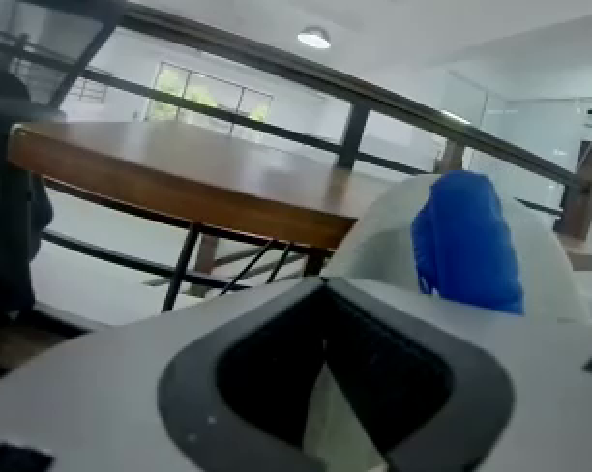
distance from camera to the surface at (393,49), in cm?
~353.5 cm.

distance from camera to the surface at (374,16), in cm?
~390.6 cm.

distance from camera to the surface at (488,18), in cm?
~185.5 cm.

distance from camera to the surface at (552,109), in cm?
~282.1 cm.

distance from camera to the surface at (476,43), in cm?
~205.0 cm.

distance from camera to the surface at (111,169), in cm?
~17.5 cm.

